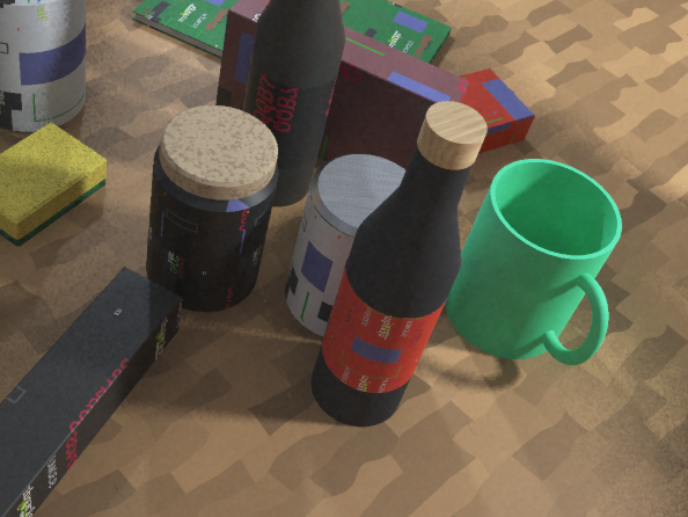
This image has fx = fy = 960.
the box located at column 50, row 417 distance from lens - 52.6 centimetres
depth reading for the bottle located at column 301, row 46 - 60.8 centimetres
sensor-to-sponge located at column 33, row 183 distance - 64.7 centimetres
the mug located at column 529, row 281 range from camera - 60.5 centimetres
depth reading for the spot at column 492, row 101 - 80.3 centimetres
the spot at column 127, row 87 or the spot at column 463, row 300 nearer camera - the spot at column 463, row 300
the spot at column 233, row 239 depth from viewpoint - 58.2 centimetres
